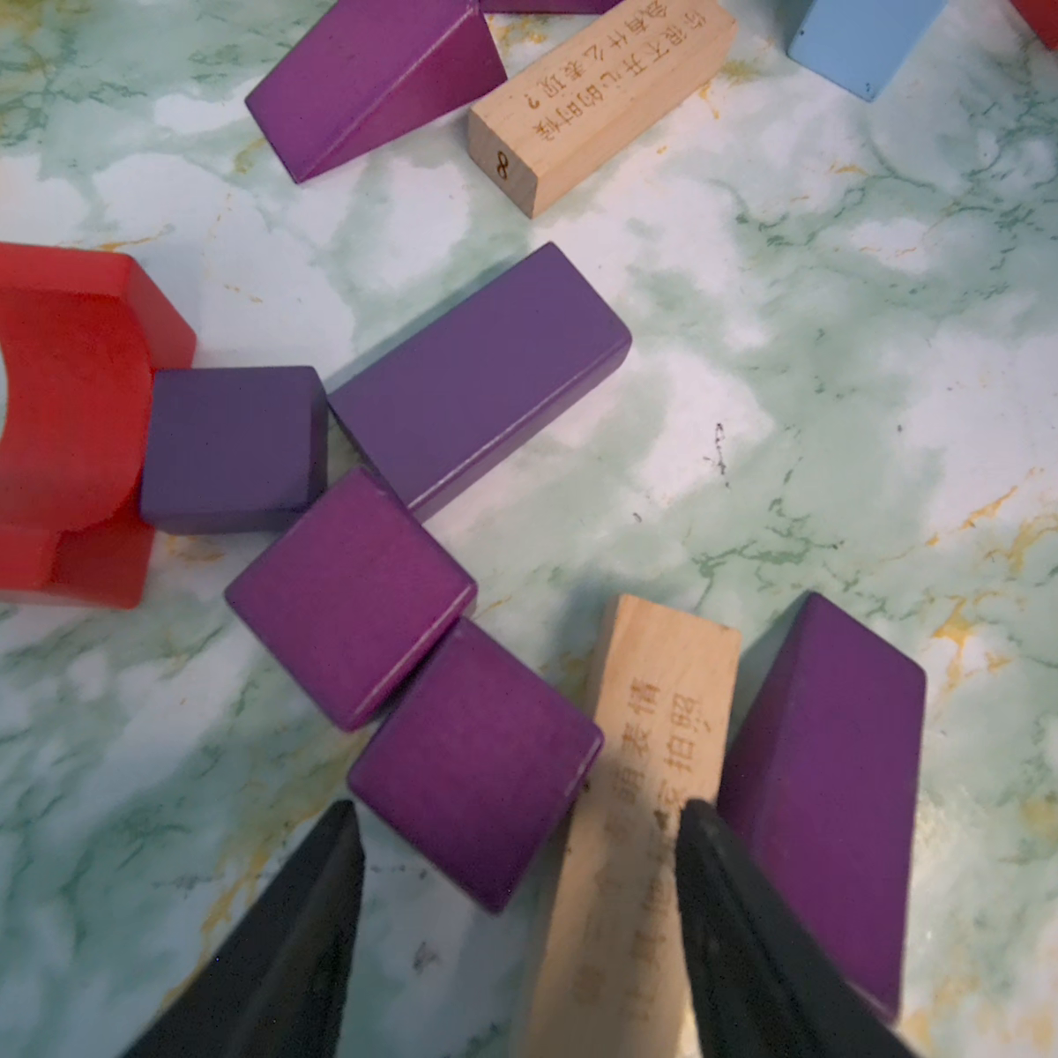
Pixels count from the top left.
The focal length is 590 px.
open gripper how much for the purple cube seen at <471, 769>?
The purple cube seen at <471, 769>: about 30 mm.

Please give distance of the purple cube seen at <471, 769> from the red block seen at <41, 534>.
76 mm or so.

